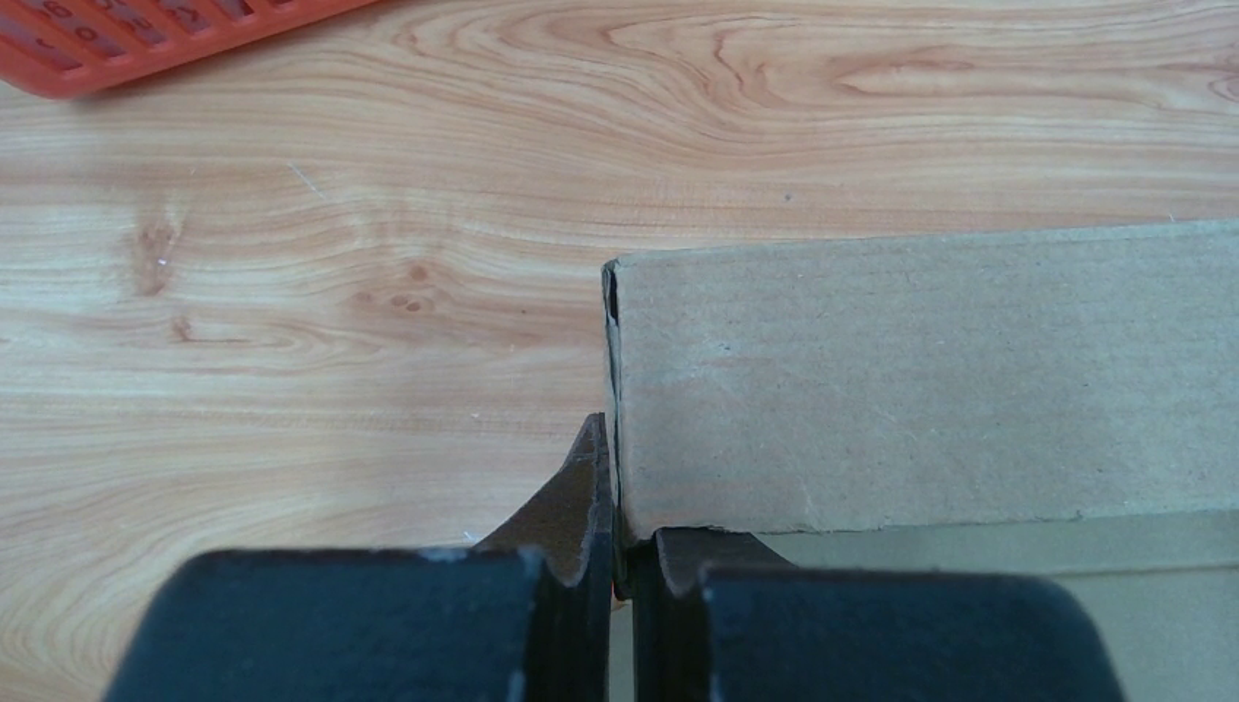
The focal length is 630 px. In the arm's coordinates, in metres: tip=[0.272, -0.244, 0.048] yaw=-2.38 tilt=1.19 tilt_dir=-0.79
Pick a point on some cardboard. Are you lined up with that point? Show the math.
Cardboard: at (969, 379)
Where the gripper would land if lowered vertically: (624, 431)
Offset right in the picture ≈ 0.054 m
Offset up in the picture ≈ -0.002 m
Picture right, in the arm's axes = (cos(yaw), sin(yaw)) = (cos(-2.38), sin(-2.38)) = (-0.724, -0.690)
Picture up, in the arm's axes = (-sin(yaw), cos(yaw)) = (0.690, -0.724)
Move = offset right · picture right + offset up · picture up = 0.054 · (-0.724, -0.690) + (-0.002) · (0.690, -0.724) = (-0.040, -0.036) m
Target = tip + move = (0.272, -0.244) + (-0.040, -0.036) = (0.232, -0.280) m
Length of the move = √((-0.040)² + (-0.036)²) = 0.054 m
Lined up (within 0.02 m)? 0.054 ≥ 0.02, so no
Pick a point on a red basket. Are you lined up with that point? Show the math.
Red basket: at (79, 44)
Where the gripper would land if lowered vertically: (624, 431)
Offset right in the picture ≈ -0.173 m
Offset up in the picture ≈ 0.122 m
Picture right, in the arm's axes = (cos(yaw), sin(yaw)) = (cos(-2.38), sin(-2.38)) = (-0.724, -0.690)
Picture up, in the arm's axes = (-sin(yaw), cos(yaw)) = (0.690, -0.724)
Move = offset right · picture right + offset up · picture up = -0.173 · (-0.724, -0.690) + 0.122 · (0.690, -0.724) = (0.209, 0.031) m
Target = tip + move = (0.272, -0.244) + (0.209, 0.031) = (0.481, -0.213) m
Length of the move = √(0.209² + 0.031²) = 0.211 m
Lined up (within 0.02 m)? 0.211 ≥ 0.02, so no
